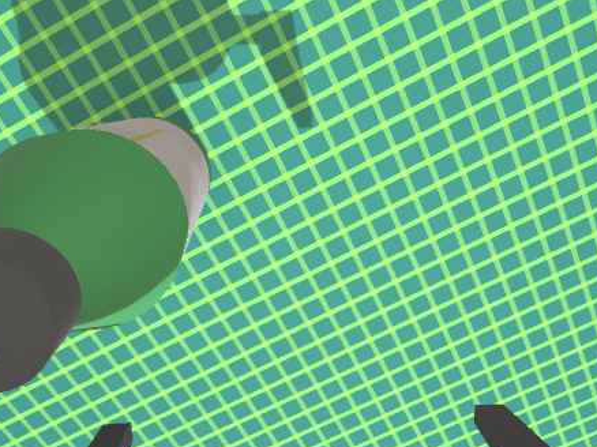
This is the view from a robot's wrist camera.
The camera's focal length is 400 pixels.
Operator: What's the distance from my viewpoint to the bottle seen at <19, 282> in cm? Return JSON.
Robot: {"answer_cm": 6.8}
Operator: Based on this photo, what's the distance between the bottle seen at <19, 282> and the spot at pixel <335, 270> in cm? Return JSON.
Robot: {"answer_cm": 19.8}
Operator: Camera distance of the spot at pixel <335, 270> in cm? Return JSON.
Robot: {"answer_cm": 25.1}
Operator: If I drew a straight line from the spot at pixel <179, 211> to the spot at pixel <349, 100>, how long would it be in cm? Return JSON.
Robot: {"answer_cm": 13.6}
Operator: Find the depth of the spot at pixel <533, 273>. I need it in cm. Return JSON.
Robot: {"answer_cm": 26.9}
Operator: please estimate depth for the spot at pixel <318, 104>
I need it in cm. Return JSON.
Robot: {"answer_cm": 22.0}
